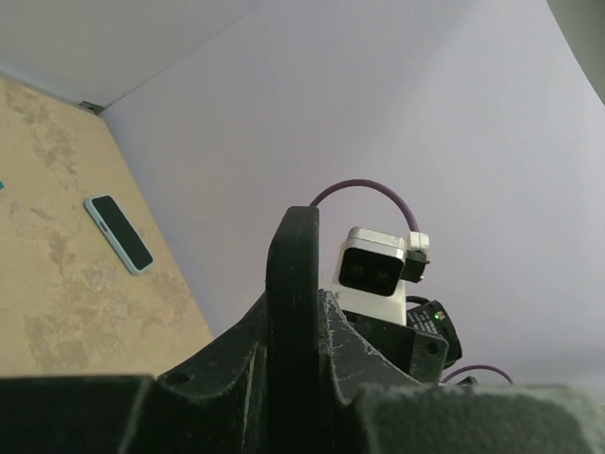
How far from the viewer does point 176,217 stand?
35.32 inches

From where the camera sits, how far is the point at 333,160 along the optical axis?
835 mm

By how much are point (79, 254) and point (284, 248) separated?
2.022 feet

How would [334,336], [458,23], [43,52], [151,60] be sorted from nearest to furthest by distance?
[334,336] → [43,52] → [458,23] → [151,60]

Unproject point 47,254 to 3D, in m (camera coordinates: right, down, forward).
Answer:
(-0.348, 0.038, 0.568)

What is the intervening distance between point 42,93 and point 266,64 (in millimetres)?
431

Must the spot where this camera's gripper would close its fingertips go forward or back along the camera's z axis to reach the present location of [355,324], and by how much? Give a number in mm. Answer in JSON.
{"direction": "forward", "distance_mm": 125}

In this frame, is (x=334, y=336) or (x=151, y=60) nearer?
(x=334, y=336)

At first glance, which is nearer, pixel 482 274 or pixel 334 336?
pixel 334 336

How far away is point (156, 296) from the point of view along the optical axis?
29.08 inches

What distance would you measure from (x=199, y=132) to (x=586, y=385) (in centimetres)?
91.5

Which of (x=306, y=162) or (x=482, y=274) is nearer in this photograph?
(x=482, y=274)

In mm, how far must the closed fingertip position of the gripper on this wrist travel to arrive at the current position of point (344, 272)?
145

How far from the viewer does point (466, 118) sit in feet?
2.593

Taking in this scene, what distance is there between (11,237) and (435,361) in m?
0.536

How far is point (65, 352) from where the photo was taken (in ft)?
1.675

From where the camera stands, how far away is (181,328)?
0.757m

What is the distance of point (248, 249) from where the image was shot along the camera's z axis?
86.5 centimetres

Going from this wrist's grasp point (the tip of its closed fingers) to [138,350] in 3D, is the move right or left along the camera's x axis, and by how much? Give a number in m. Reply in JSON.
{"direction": "left", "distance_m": 0.249}

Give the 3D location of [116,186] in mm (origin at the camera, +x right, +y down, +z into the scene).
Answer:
(-364, -79, 813)

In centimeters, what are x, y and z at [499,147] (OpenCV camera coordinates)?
(38.8, -15.7, 77.8)

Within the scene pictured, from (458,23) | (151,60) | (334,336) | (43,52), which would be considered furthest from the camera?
(151,60)

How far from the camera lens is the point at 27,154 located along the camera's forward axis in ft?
2.090

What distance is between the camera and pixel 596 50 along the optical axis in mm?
1962

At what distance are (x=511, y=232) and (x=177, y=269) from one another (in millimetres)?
676

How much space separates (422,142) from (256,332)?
774mm

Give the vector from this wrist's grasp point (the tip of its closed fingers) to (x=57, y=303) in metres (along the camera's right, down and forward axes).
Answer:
(-0.317, 0.073, 0.390)
